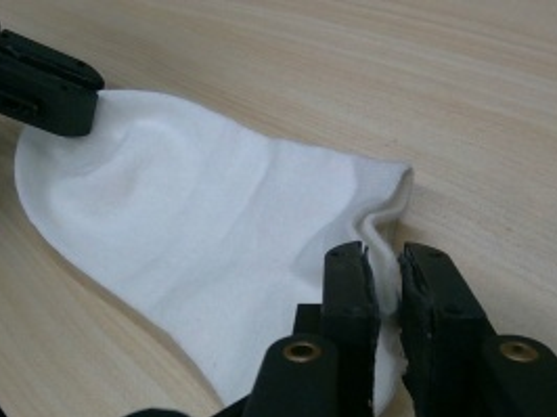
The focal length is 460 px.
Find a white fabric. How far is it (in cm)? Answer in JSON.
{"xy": [197, 210], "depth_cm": 16.7}
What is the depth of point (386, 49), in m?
0.193
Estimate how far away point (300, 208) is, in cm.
14.4
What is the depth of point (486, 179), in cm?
15.4
